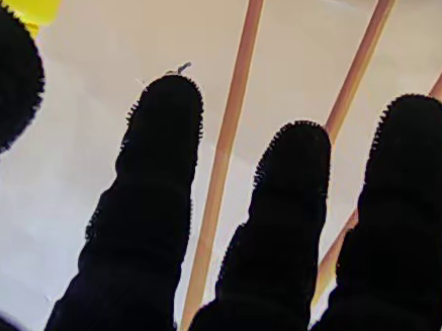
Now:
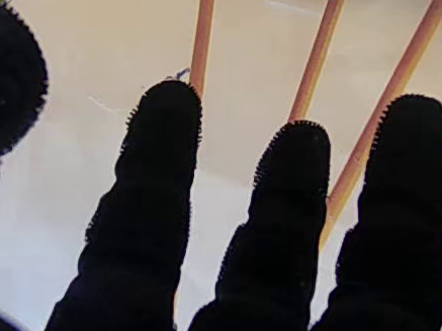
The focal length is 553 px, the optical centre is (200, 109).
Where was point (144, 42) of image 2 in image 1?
[192, 28]
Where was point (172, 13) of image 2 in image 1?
[222, 2]
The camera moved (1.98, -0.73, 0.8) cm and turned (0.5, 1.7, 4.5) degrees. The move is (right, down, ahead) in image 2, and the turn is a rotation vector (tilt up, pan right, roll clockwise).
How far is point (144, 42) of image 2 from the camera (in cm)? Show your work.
Same point in image 1: (192, 28)
Lens distortion: small
Without the rotation = (192, 28) rotated by (-0.5, -1.7, -4.5) degrees = (169, 34)
Shift in x = 169 - 144 = 25 px
Pixels from centre = 169 - 200 = -31 px
Depth = (focal length * move right - pixels from centre * move ahead) / shift = (553 * 1.98 - (-31) * 0.8) / 25 = (1094.94 - (-24.8)) / 25 = 1119.74 / 25 = 44.8 cm
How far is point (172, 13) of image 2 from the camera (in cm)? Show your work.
Same point in image 1: (222, 2)
Lens distortion: small
Without the rotation = (222, 2) rotated by (-0.5, -1.7, -4.5) degrees = (197, 6)
Shift in x = 197 - 172 = 25 px
Pixels from centre = 197 - 200 = -3 px
Depth = (focal length * move right - pixels from centre * move ahead) / shift = (553 * 1.98 - (-3) * 0.8) / 25 = (1094.94 - (-2.4)) / 25 = 1097.34 / 25 = 43.9 cm
